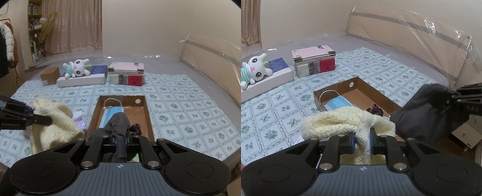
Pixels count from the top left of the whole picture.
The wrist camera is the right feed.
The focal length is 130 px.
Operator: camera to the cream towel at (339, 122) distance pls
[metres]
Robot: 0.132 m
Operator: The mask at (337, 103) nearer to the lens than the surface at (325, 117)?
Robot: no
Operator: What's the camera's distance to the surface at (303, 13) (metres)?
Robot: 1.131 m
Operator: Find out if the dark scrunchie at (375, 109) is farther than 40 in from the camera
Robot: no
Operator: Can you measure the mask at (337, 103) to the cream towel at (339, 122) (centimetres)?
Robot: 34.0 cm
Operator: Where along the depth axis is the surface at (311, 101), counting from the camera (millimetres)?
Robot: 490 mm
